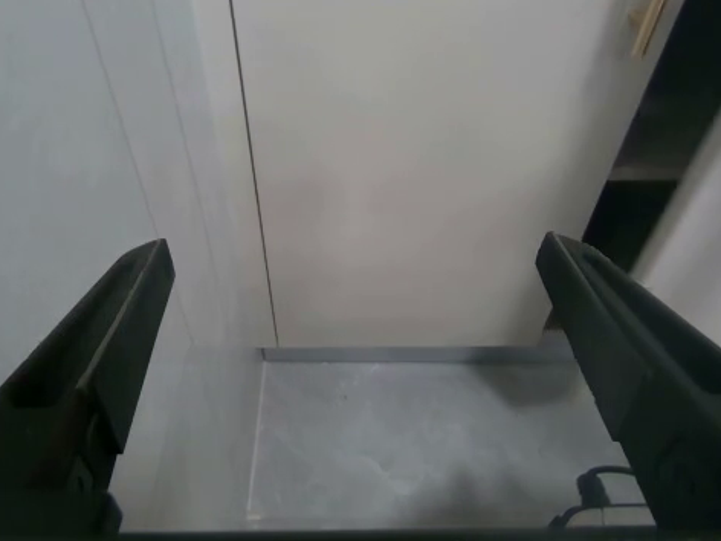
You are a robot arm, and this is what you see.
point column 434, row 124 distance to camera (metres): 0.555
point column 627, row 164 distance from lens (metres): 0.608
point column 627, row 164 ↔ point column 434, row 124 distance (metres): 0.240
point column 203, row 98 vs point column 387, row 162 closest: point column 203, row 98
